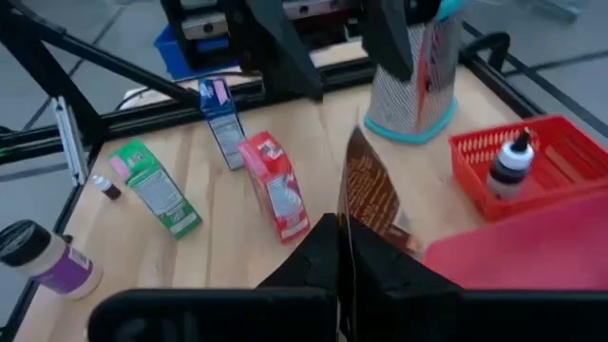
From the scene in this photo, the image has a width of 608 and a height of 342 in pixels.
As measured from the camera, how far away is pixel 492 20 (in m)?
2.340

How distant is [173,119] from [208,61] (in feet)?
1.374

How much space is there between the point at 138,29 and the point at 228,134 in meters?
3.381

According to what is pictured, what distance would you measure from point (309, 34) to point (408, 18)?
78mm

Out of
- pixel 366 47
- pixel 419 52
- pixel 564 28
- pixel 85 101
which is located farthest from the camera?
pixel 564 28

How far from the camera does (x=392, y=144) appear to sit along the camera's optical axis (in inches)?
18.70

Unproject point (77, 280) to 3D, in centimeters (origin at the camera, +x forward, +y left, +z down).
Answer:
(35.7, 26.8, 12.8)

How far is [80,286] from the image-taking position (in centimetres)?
36.2

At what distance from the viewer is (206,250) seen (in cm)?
39.7

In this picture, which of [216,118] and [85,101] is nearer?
[216,118]

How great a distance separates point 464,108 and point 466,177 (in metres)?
0.184

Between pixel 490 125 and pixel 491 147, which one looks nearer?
pixel 491 147

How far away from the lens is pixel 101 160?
558 millimetres

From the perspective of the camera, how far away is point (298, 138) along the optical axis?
1.696 ft

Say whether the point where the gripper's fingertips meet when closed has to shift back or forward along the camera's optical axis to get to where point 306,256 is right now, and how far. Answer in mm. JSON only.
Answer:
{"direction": "back", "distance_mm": 37}

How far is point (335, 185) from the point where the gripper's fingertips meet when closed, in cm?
33.0

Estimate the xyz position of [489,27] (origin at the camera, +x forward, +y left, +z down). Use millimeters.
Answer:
(2280, -1376, -1085)

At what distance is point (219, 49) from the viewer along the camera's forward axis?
0.212 metres

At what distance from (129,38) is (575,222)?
11.715 feet

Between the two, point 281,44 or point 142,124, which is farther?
point 142,124

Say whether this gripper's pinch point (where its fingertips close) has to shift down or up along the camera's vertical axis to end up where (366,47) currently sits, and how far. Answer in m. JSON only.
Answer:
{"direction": "up", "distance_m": 0.102}

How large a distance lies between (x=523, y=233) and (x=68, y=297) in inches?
20.53

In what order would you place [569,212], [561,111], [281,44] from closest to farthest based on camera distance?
[281,44] → [569,212] → [561,111]

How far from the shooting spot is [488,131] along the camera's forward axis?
390 millimetres

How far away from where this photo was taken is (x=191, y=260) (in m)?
0.389

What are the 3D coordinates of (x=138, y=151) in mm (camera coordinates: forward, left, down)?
(362, 198, -24)

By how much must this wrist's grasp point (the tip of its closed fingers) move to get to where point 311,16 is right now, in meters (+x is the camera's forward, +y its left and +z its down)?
(0.091, 0.007, -0.120)
